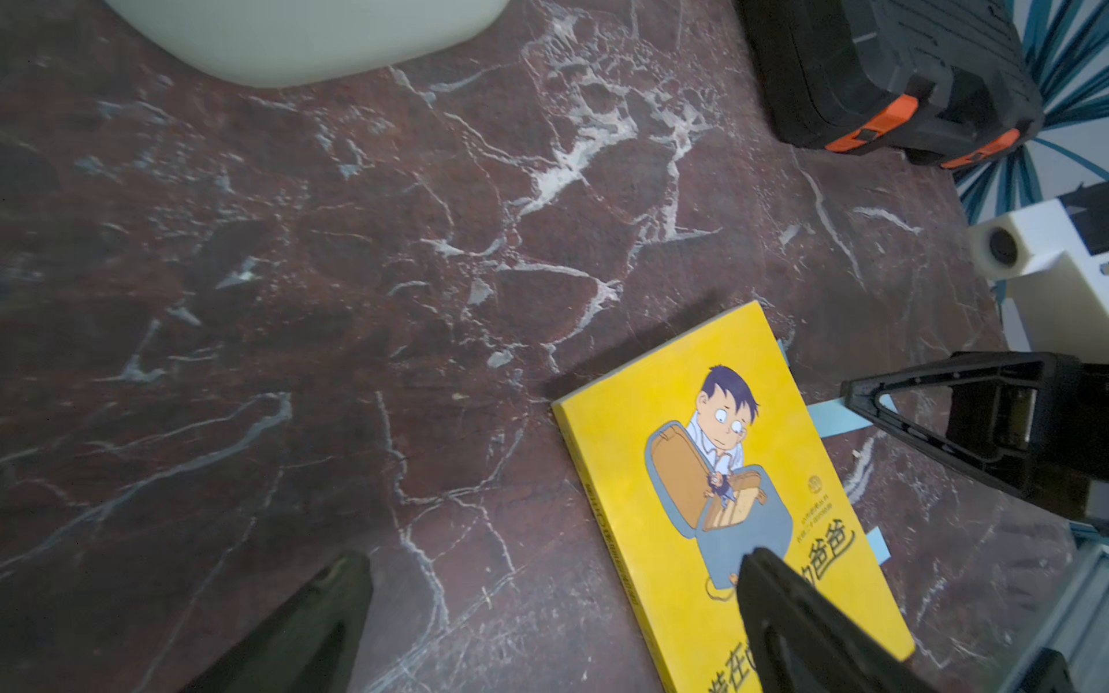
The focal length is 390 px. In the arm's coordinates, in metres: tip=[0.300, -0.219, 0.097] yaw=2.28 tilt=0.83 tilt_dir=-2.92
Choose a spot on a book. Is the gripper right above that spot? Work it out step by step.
Book: at (699, 453)
Where the gripper would land: (465, 515)
Error right in the picture ≈ 0.119 m
Error up in the picture ≈ 0.024 m
Picture right, in the arm's axes = (cos(yaw), sin(yaw)) = (cos(2.28), sin(2.28)) = (-0.651, 0.759)
Picture up, in the arm's axes = (-sin(yaw), cos(yaw)) = (-0.759, -0.651)
Move = error right · picture right + error up · picture up = 0.119 · (-0.651, 0.759) + 0.024 · (-0.759, -0.651) = (-0.096, 0.075) m
Target = tip + move = (0.300, -0.219) + (-0.096, 0.075) = (0.204, -0.144) m
Distance to move = √((-0.096)² + 0.075²) = 0.122 m
Lined up (within 0.02 m)? 0.122 ≥ 0.02, so no
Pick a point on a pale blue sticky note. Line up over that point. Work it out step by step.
Pale blue sticky note: at (833, 420)
Where the gripper would land: (465, 515)
Error right in the picture ≈ 0.267 m
Error up in the picture ≈ 0.045 m
Picture right, in the arm's axes = (cos(yaw), sin(yaw)) = (cos(2.28), sin(2.28)) = (-0.651, 0.759)
Picture up, in the arm's axes = (-sin(yaw), cos(yaw)) = (-0.759, -0.651)
Move = error right · picture right + error up · picture up = 0.267 · (-0.651, 0.759) + 0.045 · (-0.759, -0.651) = (-0.208, 0.173) m
Target = tip + move = (0.300, -0.219) + (-0.208, 0.173) = (0.092, -0.046) m
Distance to move = √((-0.208)² + 0.173²) = 0.271 m
Lined up before moving (within 0.02 m)? 0.271 ≥ 0.02, so no
